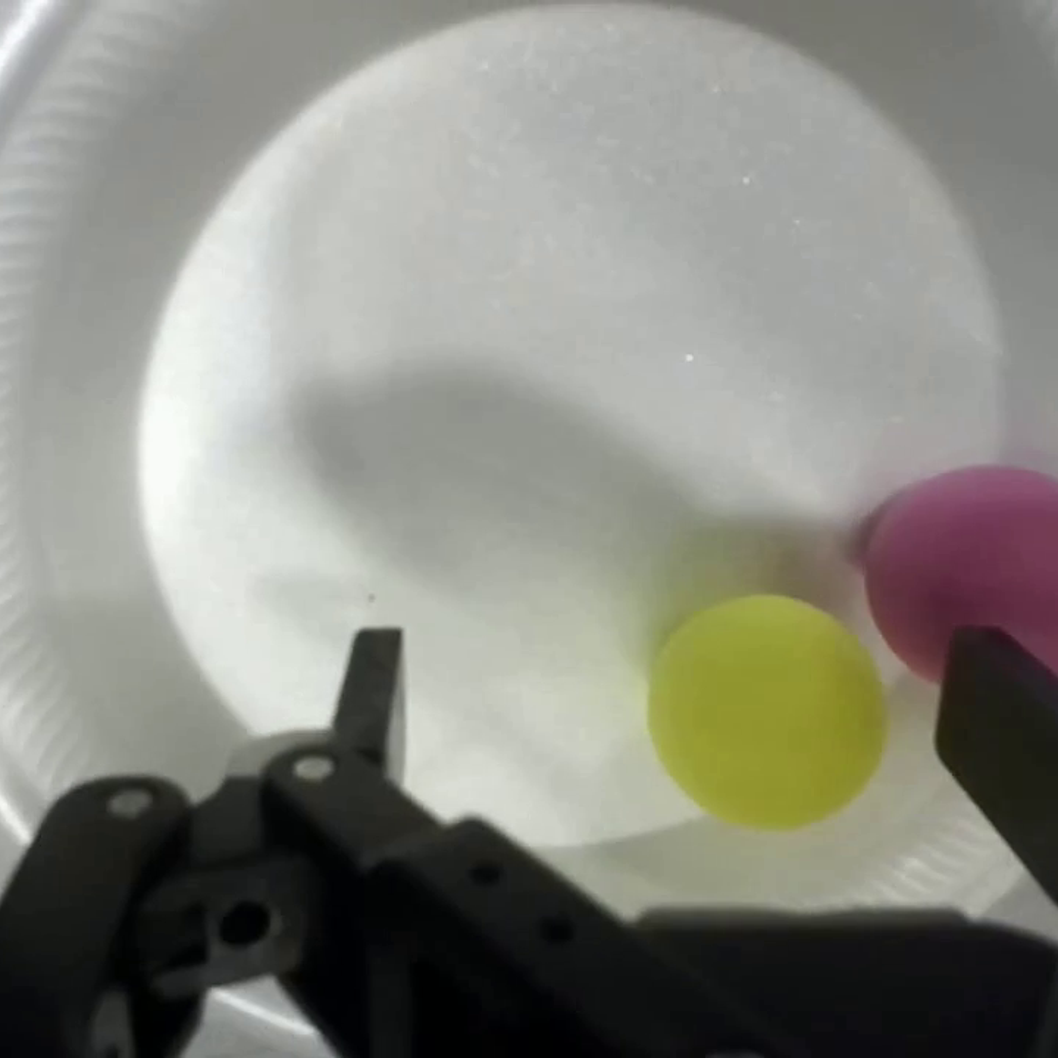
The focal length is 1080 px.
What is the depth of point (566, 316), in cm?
18.3
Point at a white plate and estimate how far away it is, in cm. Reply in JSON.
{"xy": [547, 235], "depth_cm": 17.7}
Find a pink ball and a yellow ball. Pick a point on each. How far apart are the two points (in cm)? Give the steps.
Pink ball: pixel (1004, 566), depth ≈ 17.7 cm
Yellow ball: pixel (766, 711), depth ≈ 18.1 cm
Difference across the image ≈ 4.5 cm
Depth difference = 18.1 - 17.7 = 0.4 cm
Distance = √(difference across the image² + depth difference²) = √(4.5² + 0.4²) = 4.5 cm
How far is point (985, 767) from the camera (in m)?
0.148
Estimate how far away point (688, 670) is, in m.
0.186
